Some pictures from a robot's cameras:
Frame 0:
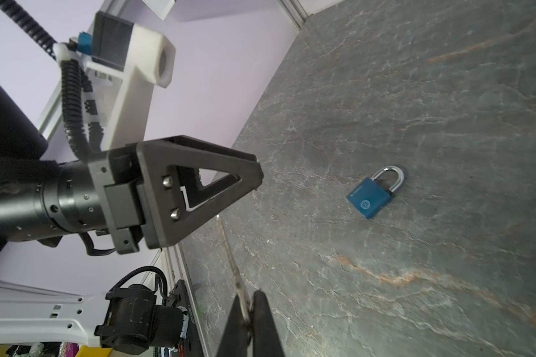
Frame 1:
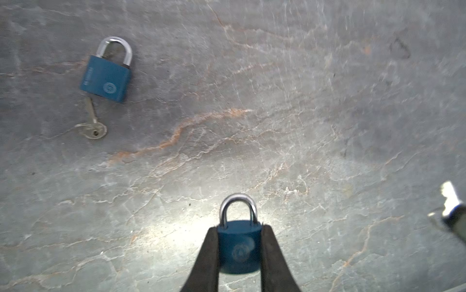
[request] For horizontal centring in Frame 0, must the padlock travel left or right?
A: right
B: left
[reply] B
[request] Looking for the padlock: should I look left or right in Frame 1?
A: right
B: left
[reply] B
